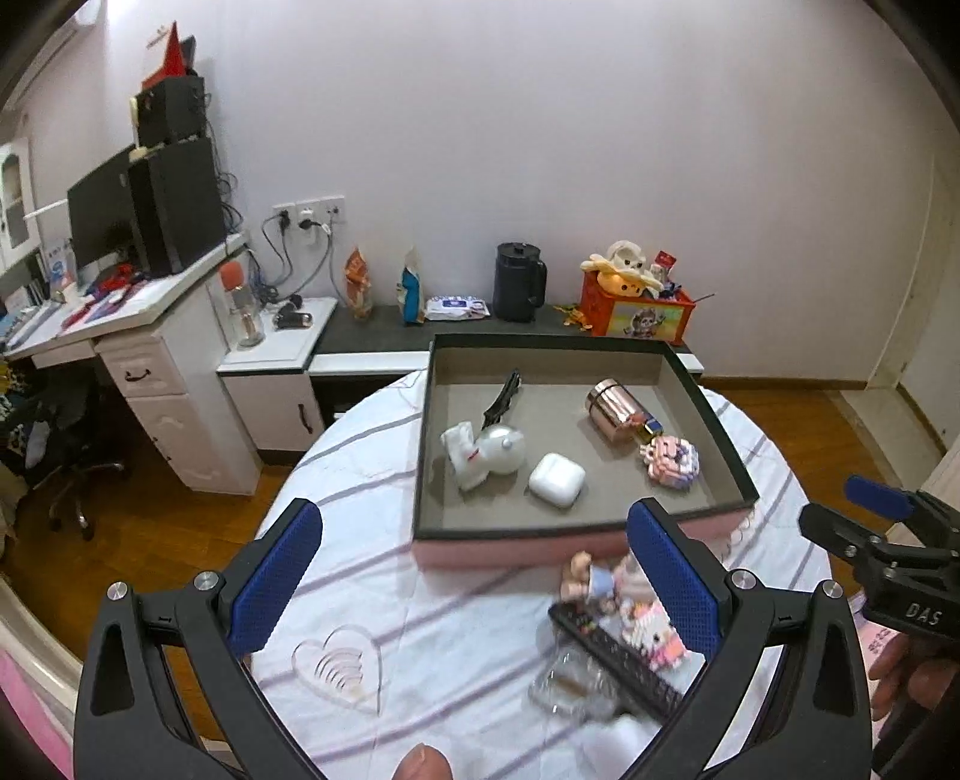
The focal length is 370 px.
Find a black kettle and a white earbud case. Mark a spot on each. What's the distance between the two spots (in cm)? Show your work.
Black kettle: pixel (518, 291), depth ≈ 105.5 cm
White earbud case: pixel (557, 480), depth ≈ 29.3 cm
Offset in the image plane ≈ 37.8 cm
Depth offset = 105.5 - 29.3 = 76.2 cm
Total distance = √(offset in the image plane² + depth offset²) = √(37.8² + 76.2²) = 85.1 cm
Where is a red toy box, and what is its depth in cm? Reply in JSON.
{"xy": [636, 308], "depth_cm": 99.6}
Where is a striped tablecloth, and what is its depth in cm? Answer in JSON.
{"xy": [372, 480], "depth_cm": 31.5}
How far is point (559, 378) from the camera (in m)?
0.423
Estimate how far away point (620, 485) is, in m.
0.312
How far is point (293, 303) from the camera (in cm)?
108.9
